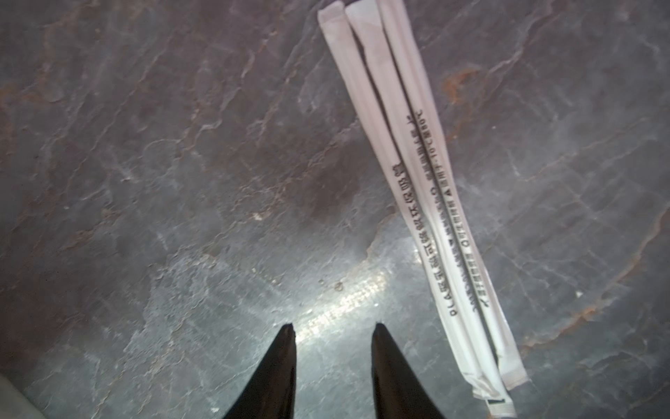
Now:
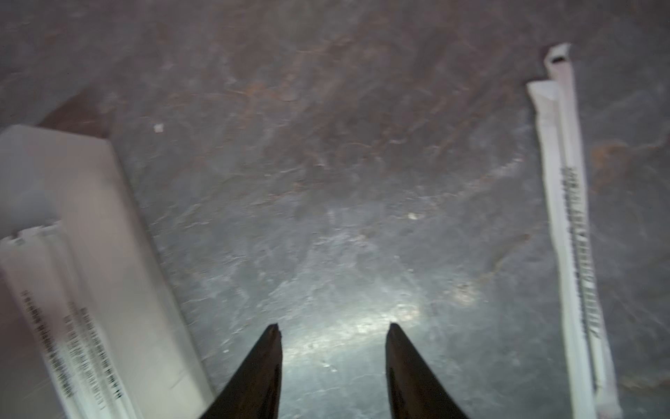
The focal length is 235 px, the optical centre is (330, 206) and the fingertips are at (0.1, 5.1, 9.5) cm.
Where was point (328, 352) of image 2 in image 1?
[211, 396]
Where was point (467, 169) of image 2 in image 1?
[305, 142]
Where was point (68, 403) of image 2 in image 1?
out of view
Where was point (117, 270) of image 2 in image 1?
out of view
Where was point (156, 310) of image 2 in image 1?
out of view
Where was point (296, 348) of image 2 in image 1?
[176, 401]
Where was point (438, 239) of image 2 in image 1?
[295, 237]
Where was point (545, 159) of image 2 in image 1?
[388, 108]
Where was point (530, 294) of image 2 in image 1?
[411, 274]
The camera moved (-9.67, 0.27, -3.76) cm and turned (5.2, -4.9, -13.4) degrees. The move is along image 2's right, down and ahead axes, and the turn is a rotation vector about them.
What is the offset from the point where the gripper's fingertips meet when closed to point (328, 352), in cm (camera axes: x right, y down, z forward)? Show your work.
In image 1: (211, 396)
Lens distortion: small
Without the rotation = (211, 396) rotated by (-5.2, 4.9, 13.4) degrees = (184, 391)
Shift in x = 184 − 328 = -144 px
Pixels from centre = 184 − 330 = -146 px
Depth = (focal length × move right − pixels from centre × move ahead) / shift = (235 × (-9.67) − (-146) × (-3.76)) / (-144) = (-2272.45 − 548.96) / (-144) = -2821.41 / (-144) = 19.6 cm
Right of the camera ≈ -0.2 cm
Down from the camera ≈ 11.4 cm
Offset = (right, down, depth) − fingertips = (-0.2, 11.4, 19.6) − (0.1, 5.1, 9.5) = (-0.3, 6.3, 10.1) cm
Would closing now pinch that exact spot? no
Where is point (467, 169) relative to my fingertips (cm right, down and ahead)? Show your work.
In image 1: (305, 142)
Lens distortion: small
Without the rotation = (305, 142) rotated by (-5.2, 4.9, 13.4) degrees = (338, 163)
Shift in x = 338 − 467 = -129 px
Pixels from centre = 338 − 330 = 8 px
Depth = (focal length × move right − pixels from centre × move ahead) / shift = (235 × (-9.67) − 8 × (-3.76)) / (-129) = (-2272.45 − (-30.08)) / (-129) = -2242.37 / (-129) = 17.4 cm
Right of the camera ≈ 10.1 cm
Down from the camera ≈ -2.5 cm
Offset = (right, down, depth) − fingertips = (10.1, -2.5, 17.4) − (0.1, 5.1, 9.5) = (10.0, -7.6, 7.9) cm
Would closing now pinch that exact spot? no
